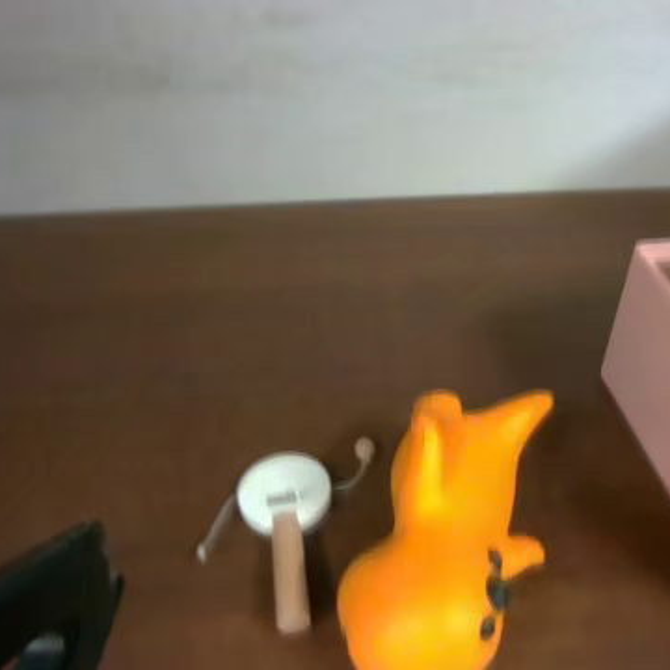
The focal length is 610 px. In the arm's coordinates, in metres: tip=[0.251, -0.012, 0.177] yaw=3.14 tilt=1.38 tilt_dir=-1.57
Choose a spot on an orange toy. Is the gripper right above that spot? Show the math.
Orange toy: pixel (421, 598)
Going straight down, the gripper lands: below the picture
Offset right in the picture ≈ 0.006 m
Offset up in the picture ≈ 0.067 m
Picture right, in the arm's axes = (cos(yaw), sin(yaw)) = (cos(3.14), sin(3.14)) = (-1.000, 0.002)
Picture up, in the arm's axes = (-sin(yaw), cos(yaw)) = (-0.002, -1.000)
Move = offset right × picture right + offset up × picture up = 0.006 × (-1.000, 0.002) + 0.067 × (-0.002, -1.000) = (-0.006, -0.067) m
Goal = tip + move = (0.251, -0.012) + (-0.006, -0.067) = (0.245, -0.079) m
Length of the move = √((-0.006)² + (-0.067)²) = 0.067 m
Lined up (within 0.02 m)? 0.067 ≥ 0.02, so no
